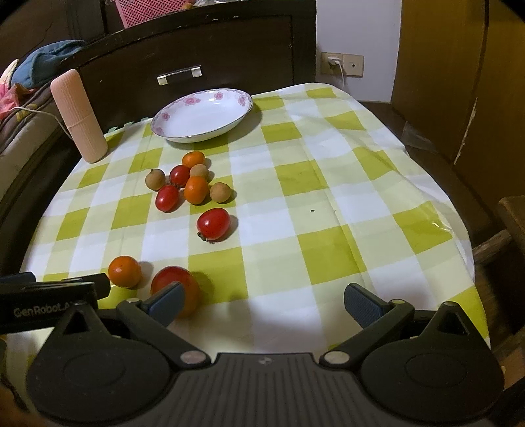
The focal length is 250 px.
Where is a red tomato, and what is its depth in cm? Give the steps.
Location: (214, 223)
Endpoints: (197, 226), (230, 221)
Size in the image = √((230 - 197)² + (226 - 221)²) = 33 px
Physical size ≈ 3.5 cm
Distance from the camera = focal length · physical size / size in the image = 250 · 3.5 / 33 = 26.5 cm
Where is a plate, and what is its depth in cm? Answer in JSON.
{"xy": [199, 116], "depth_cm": 42.7}
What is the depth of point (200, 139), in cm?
34.6
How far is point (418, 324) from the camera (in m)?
0.075
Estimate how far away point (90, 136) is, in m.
0.344
